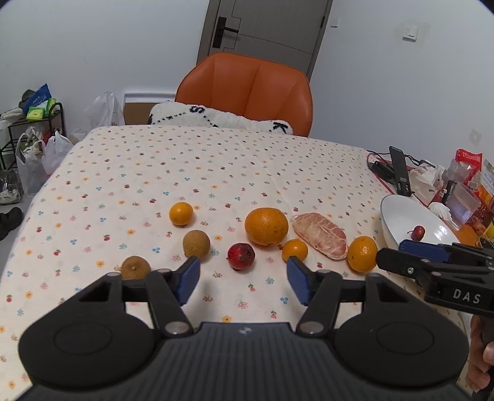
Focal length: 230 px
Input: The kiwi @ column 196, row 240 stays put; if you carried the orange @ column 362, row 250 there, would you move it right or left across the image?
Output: Left.
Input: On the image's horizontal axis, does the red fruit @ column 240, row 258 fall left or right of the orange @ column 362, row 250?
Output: Left.
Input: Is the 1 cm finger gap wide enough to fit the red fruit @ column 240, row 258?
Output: No.
